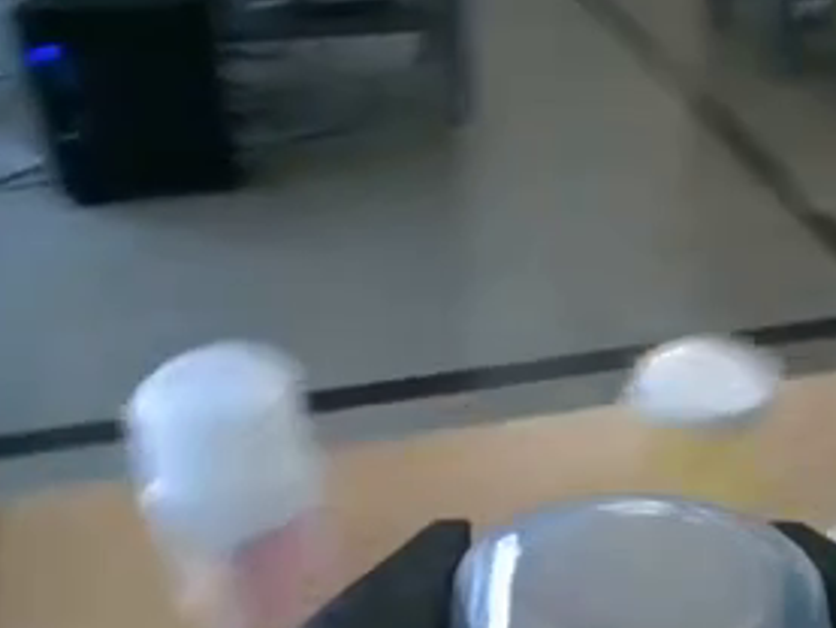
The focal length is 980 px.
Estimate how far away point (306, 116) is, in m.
2.927
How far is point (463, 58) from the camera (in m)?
2.915
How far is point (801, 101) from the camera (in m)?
3.093
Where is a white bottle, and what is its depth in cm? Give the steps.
Location: (224, 454)
Edges: (146, 514), (322, 470)
Size in the image = sqrt((322 - 146)^2 + (514 - 470)^2) = 181 px
Actual size: about 3.6 cm
Distance from the camera = focal length * actual size / size in the image = 980 * 3.6 / 181 = 19.5 cm
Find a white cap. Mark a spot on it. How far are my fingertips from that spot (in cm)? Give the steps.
Where the fingertips would meet: pixel (634, 571), depth: about 11.0 cm
White cap: pixel (707, 378), depth: about 20.0 cm
Forward = object depth - fingertip depth = 20.0 - 11.0 = 9.0 cm
Right of the fingertips: about 2.3 cm
Down from the fingertips: about -2.3 cm
Total distance = sqrt(forward^2 + right^2 + down^2) = sqrt(9.0^2 + 2.3^2 + (-2.3)^2) = 9.6 cm
